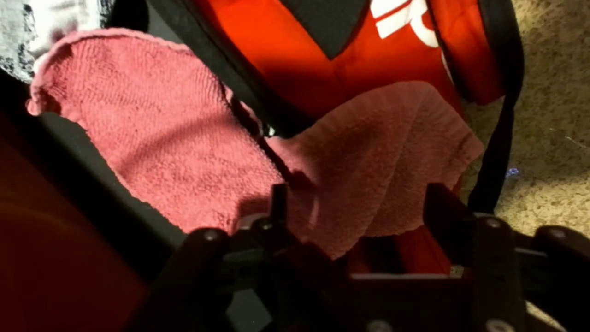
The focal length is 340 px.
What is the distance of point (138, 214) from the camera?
0.984 feet

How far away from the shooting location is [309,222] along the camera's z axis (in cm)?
18.1

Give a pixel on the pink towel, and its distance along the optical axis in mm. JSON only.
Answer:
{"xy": [170, 129], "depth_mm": 188}

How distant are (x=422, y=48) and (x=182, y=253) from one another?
17.1 cm

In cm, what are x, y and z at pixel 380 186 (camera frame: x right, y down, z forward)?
(4.2, 1.0, 16.9)

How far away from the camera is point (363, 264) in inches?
9.39

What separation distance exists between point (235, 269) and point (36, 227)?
0.181 m

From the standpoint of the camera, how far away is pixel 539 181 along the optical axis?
0.272 metres

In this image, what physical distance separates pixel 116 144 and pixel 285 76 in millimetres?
111

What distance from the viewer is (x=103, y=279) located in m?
0.252

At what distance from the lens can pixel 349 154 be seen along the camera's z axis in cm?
16.5

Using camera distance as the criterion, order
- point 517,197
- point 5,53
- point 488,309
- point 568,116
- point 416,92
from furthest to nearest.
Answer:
point 517,197
point 568,116
point 5,53
point 416,92
point 488,309

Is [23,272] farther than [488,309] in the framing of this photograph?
Yes

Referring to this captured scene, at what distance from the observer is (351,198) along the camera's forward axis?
0.569 ft

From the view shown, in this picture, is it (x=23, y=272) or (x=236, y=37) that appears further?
(x=23, y=272)

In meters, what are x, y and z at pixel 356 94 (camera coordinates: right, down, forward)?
(0.028, -0.034, 0.160)

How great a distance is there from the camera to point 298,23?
5.48 inches

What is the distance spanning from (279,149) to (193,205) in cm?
5.8
